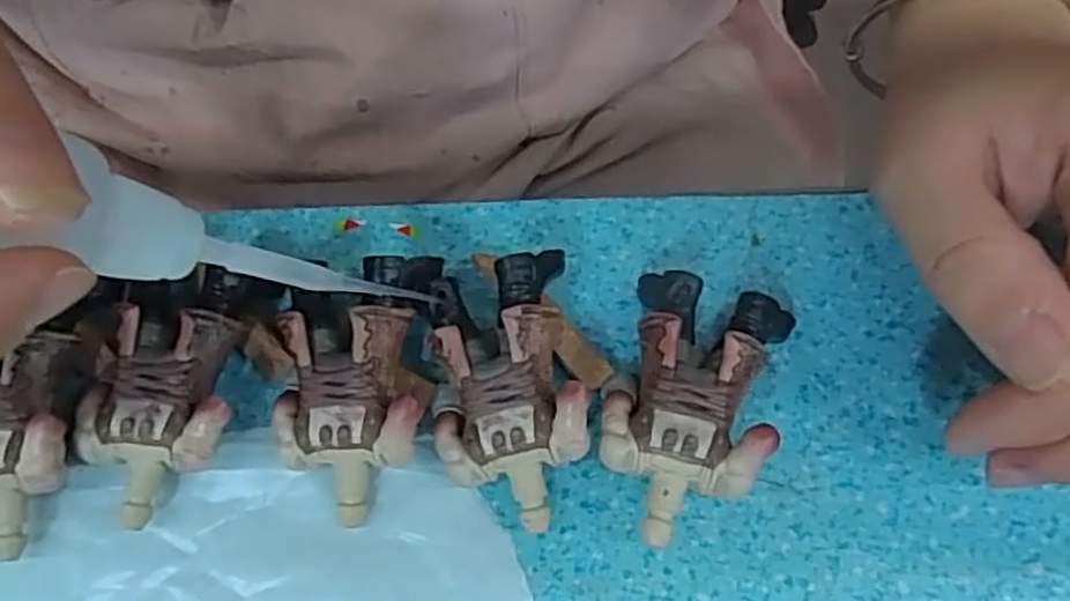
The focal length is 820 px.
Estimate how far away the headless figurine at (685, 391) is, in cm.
18.6
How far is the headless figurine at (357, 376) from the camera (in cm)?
18.5
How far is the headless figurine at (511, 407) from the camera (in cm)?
18.7
